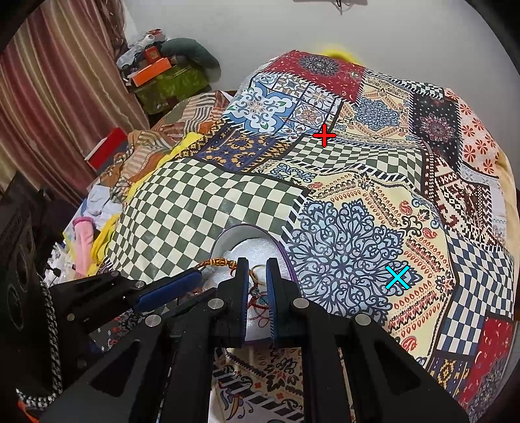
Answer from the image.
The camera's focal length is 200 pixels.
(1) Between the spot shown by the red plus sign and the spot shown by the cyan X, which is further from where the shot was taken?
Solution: My answer is the spot shown by the red plus sign.
